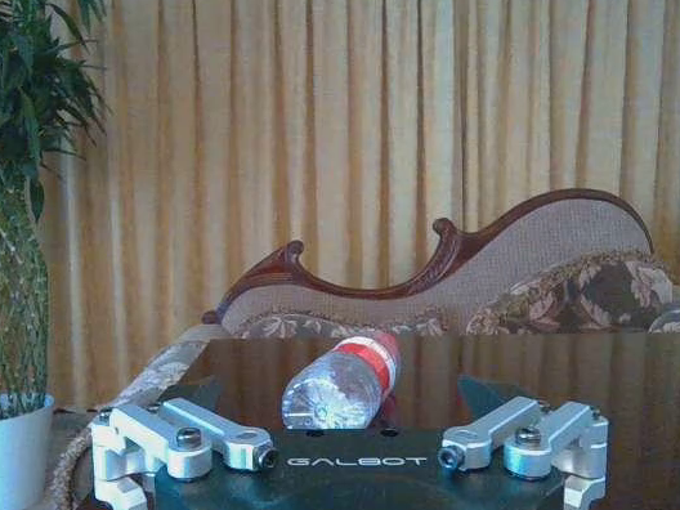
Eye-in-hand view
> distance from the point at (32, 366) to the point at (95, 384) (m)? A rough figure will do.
Around 0.66 meters, point to point.
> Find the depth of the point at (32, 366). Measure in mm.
Estimated at 1737 millimeters.
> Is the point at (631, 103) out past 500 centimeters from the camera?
No
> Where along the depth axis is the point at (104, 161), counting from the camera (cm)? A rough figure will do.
Roughly 230 centimeters from the viewpoint.
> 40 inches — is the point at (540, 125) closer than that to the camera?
No
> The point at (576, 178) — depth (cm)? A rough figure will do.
247 centimeters, roughly.
